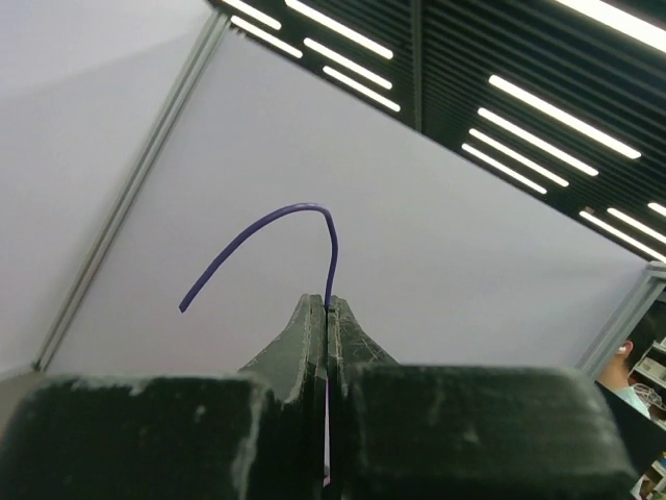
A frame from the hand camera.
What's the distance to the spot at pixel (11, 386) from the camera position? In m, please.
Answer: Roughly 0.9 m.
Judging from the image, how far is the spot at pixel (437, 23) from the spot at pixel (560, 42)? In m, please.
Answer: Roughly 0.9 m.
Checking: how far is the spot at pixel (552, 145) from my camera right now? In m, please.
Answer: Roughly 3.6 m.
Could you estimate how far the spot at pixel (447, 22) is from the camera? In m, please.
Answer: Roughly 2.7 m.
